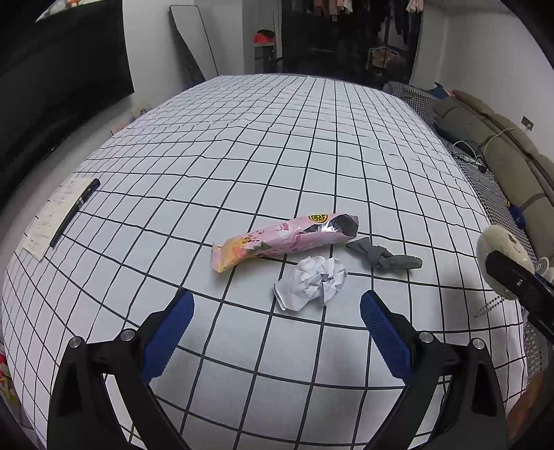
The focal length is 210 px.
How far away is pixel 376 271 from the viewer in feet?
0.56

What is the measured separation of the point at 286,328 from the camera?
14.0cm

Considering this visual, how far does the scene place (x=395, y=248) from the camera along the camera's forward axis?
0.610 ft

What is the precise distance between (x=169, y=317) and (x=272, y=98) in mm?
543

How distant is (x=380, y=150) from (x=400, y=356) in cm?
33.2

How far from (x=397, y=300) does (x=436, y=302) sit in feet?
0.15

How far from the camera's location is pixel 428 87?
2193 millimetres

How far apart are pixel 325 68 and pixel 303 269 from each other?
370.8cm

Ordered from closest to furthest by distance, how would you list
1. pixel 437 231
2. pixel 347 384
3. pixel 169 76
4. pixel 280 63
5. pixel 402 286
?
pixel 347 384, pixel 402 286, pixel 437 231, pixel 169 76, pixel 280 63

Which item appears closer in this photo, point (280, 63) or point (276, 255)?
point (276, 255)

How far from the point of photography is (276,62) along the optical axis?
2530 mm

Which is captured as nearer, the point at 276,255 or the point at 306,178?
the point at 276,255

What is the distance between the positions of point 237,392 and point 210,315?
6.2cm

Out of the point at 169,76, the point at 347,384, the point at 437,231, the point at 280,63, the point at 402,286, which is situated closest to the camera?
the point at 347,384

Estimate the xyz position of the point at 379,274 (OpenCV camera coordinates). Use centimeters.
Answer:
(9.0, 4.3, 16.7)

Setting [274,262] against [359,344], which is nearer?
[359,344]

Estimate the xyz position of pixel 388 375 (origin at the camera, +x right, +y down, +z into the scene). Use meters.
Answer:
(0.082, 0.109, 0.110)

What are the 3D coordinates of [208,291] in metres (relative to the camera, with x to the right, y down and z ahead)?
(-0.055, 0.053, 0.157)

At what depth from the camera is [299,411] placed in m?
0.10

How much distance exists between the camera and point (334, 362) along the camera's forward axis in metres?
0.12

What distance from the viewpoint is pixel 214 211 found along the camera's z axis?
21.5 centimetres

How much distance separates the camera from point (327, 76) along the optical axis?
9.232 feet

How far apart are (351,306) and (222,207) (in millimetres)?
158
